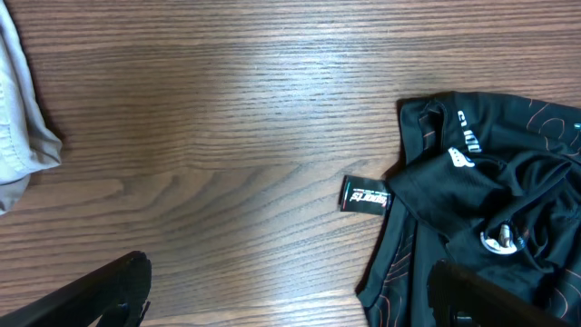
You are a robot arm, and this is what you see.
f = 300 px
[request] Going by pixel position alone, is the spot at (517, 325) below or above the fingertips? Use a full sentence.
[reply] In the image, the spot at (517, 325) is below the fingertips.
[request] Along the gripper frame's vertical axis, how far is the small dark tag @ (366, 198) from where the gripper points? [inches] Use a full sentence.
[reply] The gripper's vertical error to the small dark tag @ (366, 198), expressed in its own frame, is 2.4 inches down.
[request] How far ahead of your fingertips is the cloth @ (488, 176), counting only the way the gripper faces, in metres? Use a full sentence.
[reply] Counting only the direction the gripper points, the cloth @ (488, 176) is ahead of the jaw tips by 0.133 metres.
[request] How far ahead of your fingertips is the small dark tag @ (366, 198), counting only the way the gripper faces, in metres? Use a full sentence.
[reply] Counting only the direction the gripper points, the small dark tag @ (366, 198) is ahead of the jaw tips by 0.137 metres.
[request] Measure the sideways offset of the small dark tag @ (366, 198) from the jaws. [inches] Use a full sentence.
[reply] Measured sideways from the fingers, the position of the small dark tag @ (366, 198) is 2.5 inches to the right.
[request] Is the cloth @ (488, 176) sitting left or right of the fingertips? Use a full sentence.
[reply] In this image, the cloth @ (488, 176) sits on the gripper's right.
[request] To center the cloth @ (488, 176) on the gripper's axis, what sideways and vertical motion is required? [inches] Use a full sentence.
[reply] To center the cloth @ (488, 176) on the tool axis, the gripper moves 6.2 inches to the right and 1.5 inches down.
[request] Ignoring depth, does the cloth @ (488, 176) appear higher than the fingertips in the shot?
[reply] Yes.
